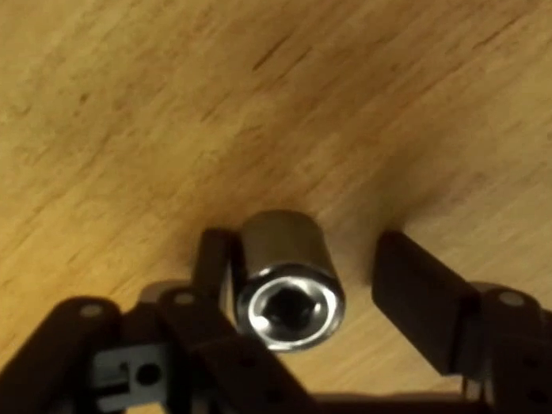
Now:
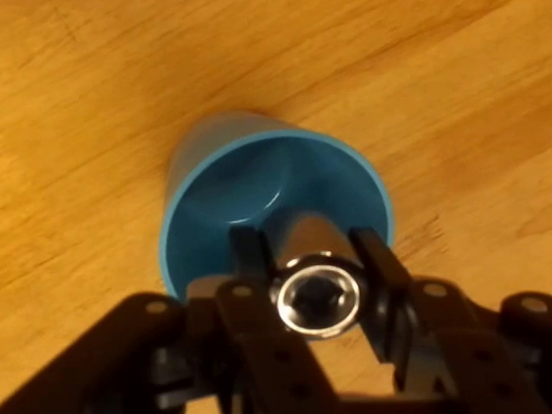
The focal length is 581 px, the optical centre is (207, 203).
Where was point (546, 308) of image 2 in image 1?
on the gripper
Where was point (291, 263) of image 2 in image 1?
moved
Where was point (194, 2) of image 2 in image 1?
out of view
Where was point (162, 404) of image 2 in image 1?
on the gripper
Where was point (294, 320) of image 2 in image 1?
moved
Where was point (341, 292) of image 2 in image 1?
moved
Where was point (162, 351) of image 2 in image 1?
on the gripper
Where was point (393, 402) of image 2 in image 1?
on the gripper
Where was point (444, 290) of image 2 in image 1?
on the gripper
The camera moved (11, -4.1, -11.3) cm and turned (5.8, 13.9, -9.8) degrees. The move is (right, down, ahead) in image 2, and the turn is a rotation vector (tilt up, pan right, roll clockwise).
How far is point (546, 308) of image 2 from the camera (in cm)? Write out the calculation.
Same point in image 1: it moves with the camera, so can't triangulate
Depth by eye ≈ 11.9 cm
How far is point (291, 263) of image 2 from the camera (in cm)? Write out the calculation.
Same point in image 1: it moved, so can't triangulate
Depth by eye ≈ 14.4 cm
